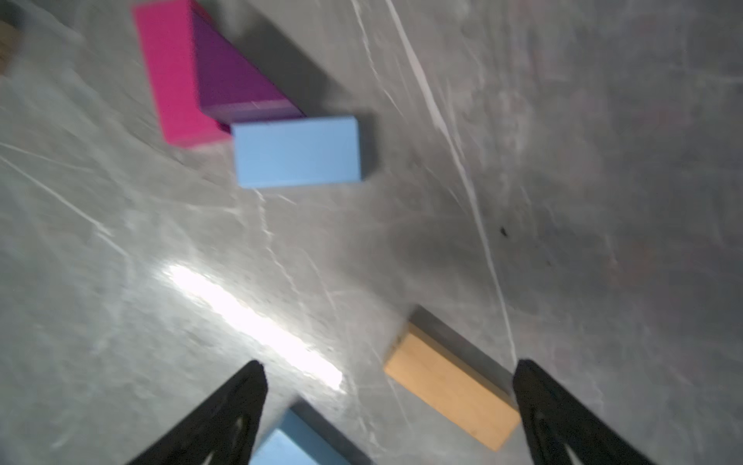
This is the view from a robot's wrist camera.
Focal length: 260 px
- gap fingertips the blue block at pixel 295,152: 0.101 meters
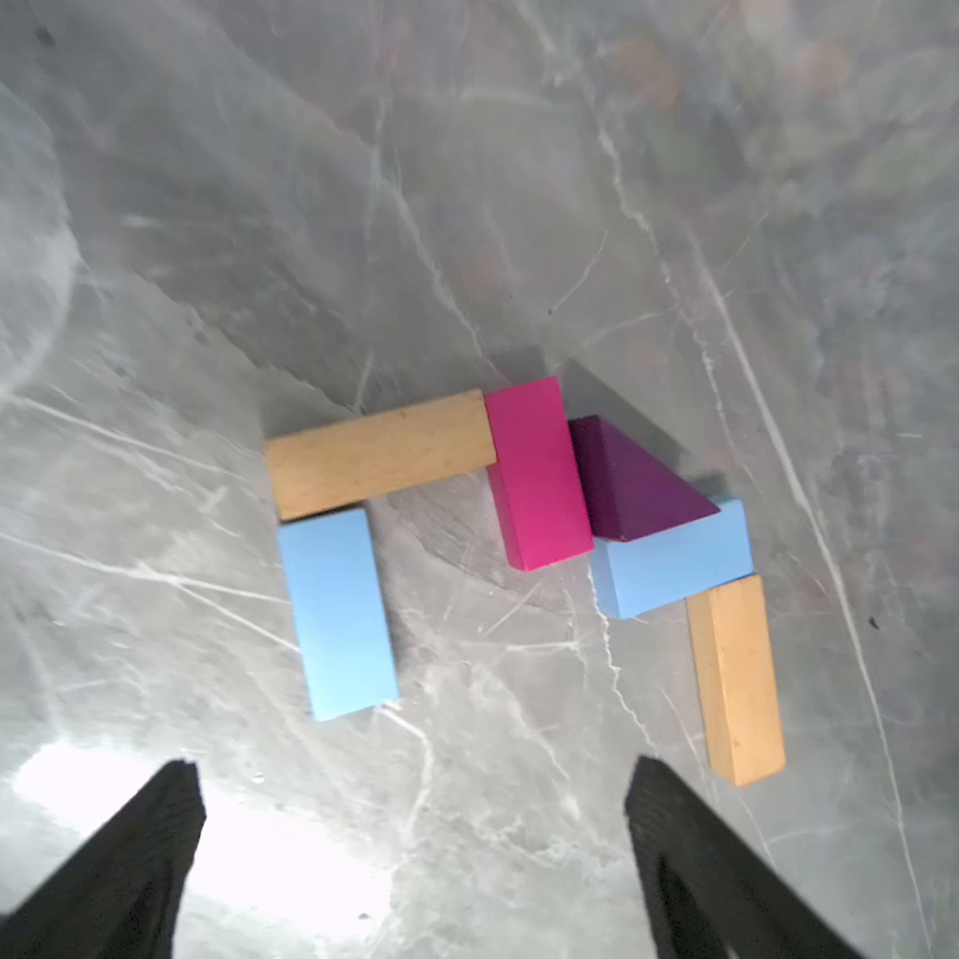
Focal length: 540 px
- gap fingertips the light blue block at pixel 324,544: 0.090 meters
